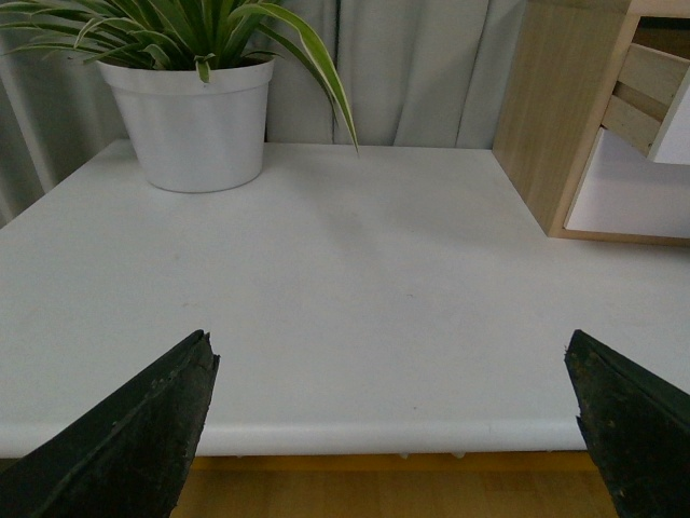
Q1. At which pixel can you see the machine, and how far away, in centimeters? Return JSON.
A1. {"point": null, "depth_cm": null}

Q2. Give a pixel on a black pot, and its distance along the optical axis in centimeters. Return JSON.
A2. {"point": null, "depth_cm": null}

